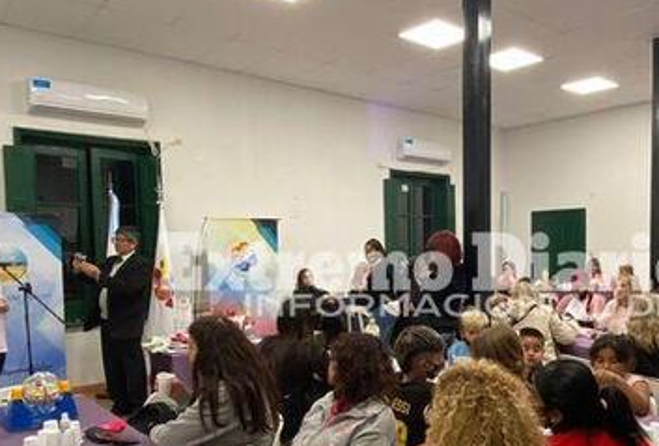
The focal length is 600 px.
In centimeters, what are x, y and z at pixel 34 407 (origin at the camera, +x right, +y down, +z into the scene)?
(-131, 85, 292)

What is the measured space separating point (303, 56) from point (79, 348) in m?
3.87

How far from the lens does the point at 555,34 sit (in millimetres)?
5974

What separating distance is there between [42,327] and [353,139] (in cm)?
461

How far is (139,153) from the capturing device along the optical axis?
279 inches

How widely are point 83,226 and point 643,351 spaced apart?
18.6 ft

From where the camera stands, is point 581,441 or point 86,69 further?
point 86,69

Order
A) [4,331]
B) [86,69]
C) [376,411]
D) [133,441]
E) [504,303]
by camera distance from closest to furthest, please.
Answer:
1. [376,411]
2. [133,441]
3. [504,303]
4. [4,331]
5. [86,69]

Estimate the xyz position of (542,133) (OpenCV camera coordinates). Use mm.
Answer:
(3733, -1548, 10090)

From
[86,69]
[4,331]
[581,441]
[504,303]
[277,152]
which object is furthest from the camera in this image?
[277,152]

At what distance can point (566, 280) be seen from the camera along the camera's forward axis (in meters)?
9.00

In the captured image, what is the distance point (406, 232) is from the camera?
935 cm

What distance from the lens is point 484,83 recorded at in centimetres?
419

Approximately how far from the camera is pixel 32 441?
2523 mm

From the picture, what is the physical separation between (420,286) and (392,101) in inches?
187

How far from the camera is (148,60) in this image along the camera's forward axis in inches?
280

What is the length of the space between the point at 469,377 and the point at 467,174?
2928mm

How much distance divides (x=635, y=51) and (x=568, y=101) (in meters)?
2.31

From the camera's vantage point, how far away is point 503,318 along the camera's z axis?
4.24 metres

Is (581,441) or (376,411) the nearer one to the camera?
(581,441)

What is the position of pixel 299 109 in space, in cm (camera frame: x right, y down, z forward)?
(-32, -147, 824)

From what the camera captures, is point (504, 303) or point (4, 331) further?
point (4, 331)

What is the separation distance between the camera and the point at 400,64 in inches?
280
